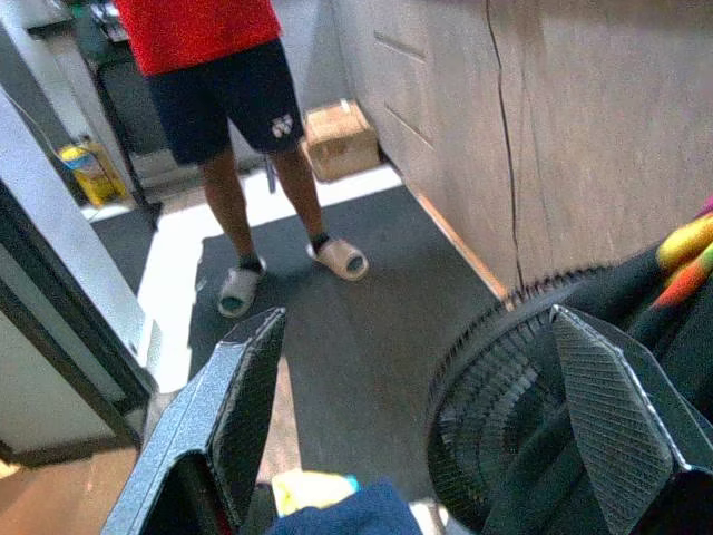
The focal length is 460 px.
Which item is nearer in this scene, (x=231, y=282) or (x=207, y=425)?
(x=207, y=425)

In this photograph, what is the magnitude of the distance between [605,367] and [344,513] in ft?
1.043

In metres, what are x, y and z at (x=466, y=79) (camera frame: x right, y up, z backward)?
(0.238, 0.428, -1.026)

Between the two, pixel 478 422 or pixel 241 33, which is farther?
pixel 241 33

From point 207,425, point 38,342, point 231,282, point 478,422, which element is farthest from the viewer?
point 231,282

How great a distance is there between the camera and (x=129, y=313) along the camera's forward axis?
3.835ft

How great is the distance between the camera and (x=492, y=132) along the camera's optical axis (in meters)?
0.981

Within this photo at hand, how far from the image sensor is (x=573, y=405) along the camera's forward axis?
0.102 m

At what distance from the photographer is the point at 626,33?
22.15 inches

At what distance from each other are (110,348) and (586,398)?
114.1 centimetres

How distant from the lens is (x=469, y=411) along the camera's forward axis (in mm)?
459

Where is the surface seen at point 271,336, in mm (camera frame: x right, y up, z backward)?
(-20, -15, -100)

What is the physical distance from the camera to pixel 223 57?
3.346 feet

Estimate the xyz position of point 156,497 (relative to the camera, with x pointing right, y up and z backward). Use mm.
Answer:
(-28, -31, -62)

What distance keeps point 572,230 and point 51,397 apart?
1.090m

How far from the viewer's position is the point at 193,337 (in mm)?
1299

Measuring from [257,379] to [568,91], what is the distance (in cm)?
75.9

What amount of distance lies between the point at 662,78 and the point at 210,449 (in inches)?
25.59

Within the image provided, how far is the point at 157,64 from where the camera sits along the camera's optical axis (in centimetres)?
100.7

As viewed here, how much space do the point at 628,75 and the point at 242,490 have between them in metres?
0.681

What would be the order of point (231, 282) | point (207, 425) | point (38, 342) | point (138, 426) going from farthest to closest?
point (231, 282) > point (138, 426) > point (38, 342) > point (207, 425)

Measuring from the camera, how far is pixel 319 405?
1.041m

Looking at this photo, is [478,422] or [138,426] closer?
[478,422]
